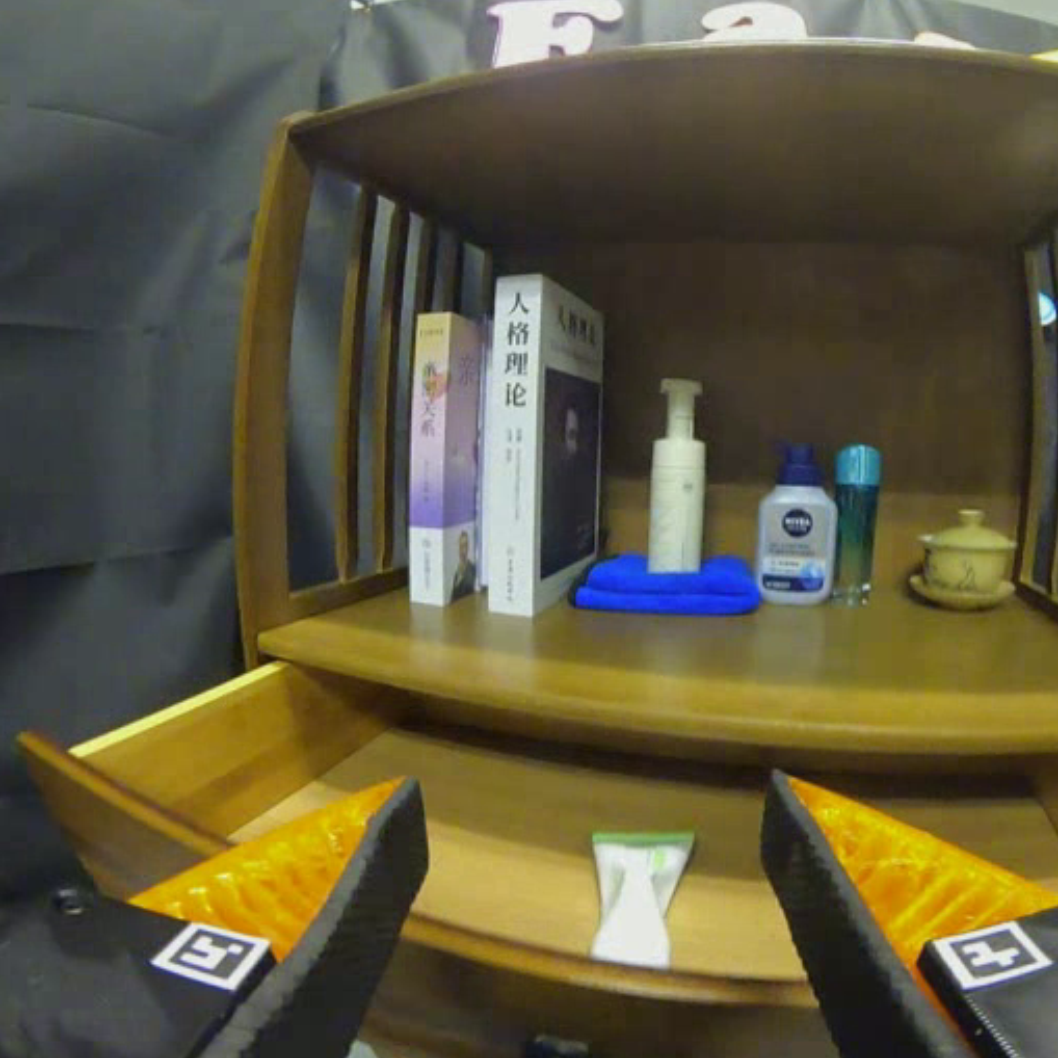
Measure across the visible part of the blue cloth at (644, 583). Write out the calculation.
Actual size ≈ 12.7 cm
Edge pixels: (581, 582), (755, 586)
Apparent size = √((755 - 581)² + (586 - 582)²) = 174 px
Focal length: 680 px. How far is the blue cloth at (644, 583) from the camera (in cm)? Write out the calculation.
Depth = focal length · actual size / apparent size = 680 · 12.7 / 174 = 49.6 cm
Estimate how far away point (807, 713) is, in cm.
30.0
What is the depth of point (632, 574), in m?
0.49
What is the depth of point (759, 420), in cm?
61.9
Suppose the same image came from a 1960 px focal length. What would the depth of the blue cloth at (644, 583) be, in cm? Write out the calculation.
Depth = focal length · actual size / apparent size = 1960 · 12.7 / 174 = 143.1 cm
